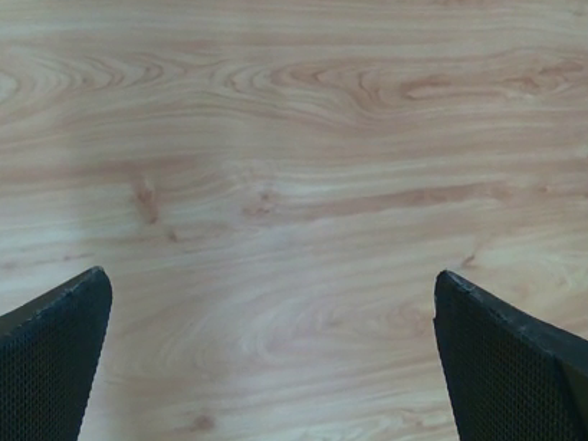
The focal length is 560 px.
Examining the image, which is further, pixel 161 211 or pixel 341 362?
pixel 341 362

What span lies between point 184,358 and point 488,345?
1.104 ft

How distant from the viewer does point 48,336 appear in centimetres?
10.7

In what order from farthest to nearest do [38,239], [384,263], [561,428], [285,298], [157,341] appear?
[384,263]
[285,298]
[157,341]
[38,239]
[561,428]

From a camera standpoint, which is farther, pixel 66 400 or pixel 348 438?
pixel 348 438

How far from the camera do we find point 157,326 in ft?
1.347

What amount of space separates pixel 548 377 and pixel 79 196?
36.3 cm

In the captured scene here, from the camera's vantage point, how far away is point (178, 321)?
0.416 m

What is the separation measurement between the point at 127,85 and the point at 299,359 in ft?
0.817

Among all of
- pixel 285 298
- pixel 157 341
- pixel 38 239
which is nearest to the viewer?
pixel 38 239

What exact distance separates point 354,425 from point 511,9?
40.6 cm

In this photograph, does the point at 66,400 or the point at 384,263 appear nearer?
the point at 66,400

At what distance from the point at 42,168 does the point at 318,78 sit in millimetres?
225

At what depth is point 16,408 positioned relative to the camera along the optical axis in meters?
0.094

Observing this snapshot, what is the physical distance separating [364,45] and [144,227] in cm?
23.9

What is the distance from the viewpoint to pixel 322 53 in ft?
1.517

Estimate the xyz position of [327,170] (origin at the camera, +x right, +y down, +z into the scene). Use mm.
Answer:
(27, -41, 460)

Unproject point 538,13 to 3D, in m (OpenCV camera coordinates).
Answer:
(0.236, -0.200, 0.542)

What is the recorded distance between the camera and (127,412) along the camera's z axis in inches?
15.79

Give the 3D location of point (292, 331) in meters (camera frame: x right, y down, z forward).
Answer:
(-0.002, 0.087, 0.446)

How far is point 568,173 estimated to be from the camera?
1.799 ft

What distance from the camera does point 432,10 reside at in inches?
19.71

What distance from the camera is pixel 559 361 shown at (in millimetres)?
88
